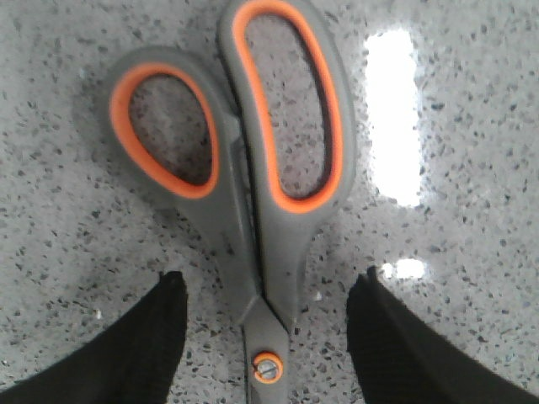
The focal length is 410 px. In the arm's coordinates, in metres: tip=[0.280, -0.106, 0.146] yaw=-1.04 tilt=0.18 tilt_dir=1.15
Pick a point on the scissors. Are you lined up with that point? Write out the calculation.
Scissors: at (258, 256)
Going straight down, the gripper lands at: (273, 276)
Offset right in the image: about -0.005 m
Offset up in the image: about 0.005 m
Image right, in the arm's axes = (cos(yaw), sin(yaw)) = (cos(-1.04), sin(-1.04)) = (0.506, -0.862)
Image up, in the arm's axes = (-sin(yaw), cos(yaw)) = (0.862, 0.506)
Move = offset right * image right + offset up * image up = -0.005 * (0.506, -0.862) + 0.005 * (0.862, 0.506) = (0.002, 0.007) m
Target = tip + move = (0.280, -0.106) + (0.002, 0.007) = (0.282, -0.099) m
Distance to move = sqrt(0.002^2 + 0.007^2) = 0.007 m
Lined up (within 0.02 m)? 0.007 < 0.02, so yes
